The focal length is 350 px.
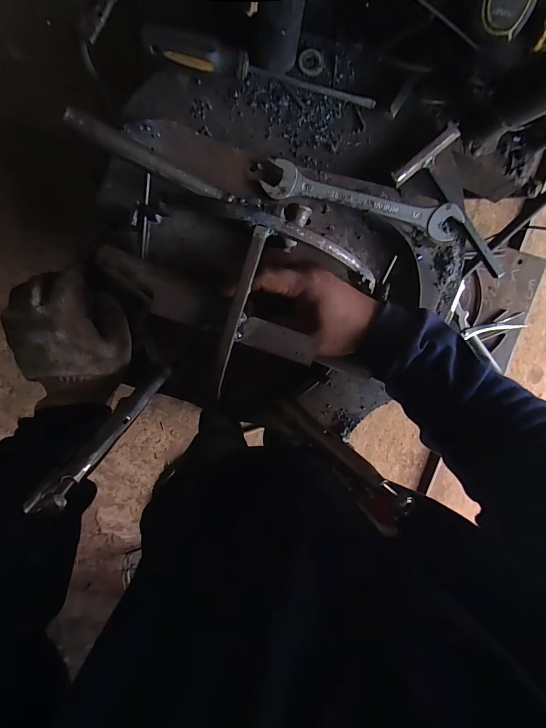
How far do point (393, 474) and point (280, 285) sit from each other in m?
1.20

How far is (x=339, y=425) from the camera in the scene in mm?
400

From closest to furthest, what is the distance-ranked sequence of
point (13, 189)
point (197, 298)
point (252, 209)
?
point (252, 209)
point (197, 298)
point (13, 189)

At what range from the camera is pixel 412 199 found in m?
0.38

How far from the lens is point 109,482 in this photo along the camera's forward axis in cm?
125.8

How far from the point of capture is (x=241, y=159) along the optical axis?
1.220ft

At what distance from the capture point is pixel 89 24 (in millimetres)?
348

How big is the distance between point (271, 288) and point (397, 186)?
213 millimetres

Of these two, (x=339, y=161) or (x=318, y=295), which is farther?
(x=339, y=161)

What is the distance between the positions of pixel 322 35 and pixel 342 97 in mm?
69

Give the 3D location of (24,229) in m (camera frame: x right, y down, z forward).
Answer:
(-0.811, -0.441, 1.142)

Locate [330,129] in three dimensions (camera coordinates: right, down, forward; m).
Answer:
(0.064, -0.263, 0.392)

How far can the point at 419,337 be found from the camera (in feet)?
0.94

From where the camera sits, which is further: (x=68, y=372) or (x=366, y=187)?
(x=366, y=187)

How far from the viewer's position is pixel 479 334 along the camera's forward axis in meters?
0.71

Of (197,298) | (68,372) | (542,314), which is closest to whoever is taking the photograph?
(197,298)

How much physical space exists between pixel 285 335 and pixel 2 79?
4.388 ft

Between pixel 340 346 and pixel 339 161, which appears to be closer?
pixel 340 346

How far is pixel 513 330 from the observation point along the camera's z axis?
0.71 metres

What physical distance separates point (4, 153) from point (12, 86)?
0.19m

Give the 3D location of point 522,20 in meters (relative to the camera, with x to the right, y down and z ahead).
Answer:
(0.235, -0.323, 0.328)

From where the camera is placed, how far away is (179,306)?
284 mm

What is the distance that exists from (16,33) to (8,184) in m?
0.41
